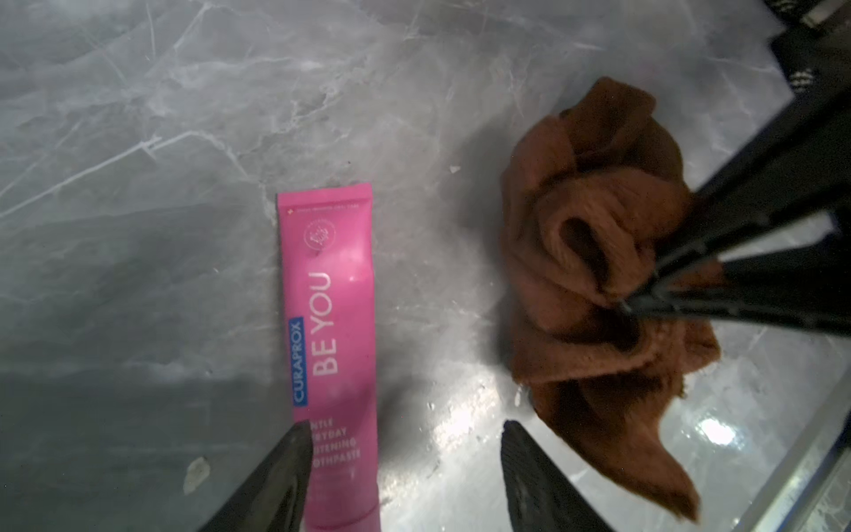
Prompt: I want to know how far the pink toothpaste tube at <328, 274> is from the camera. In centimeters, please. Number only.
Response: 12.4

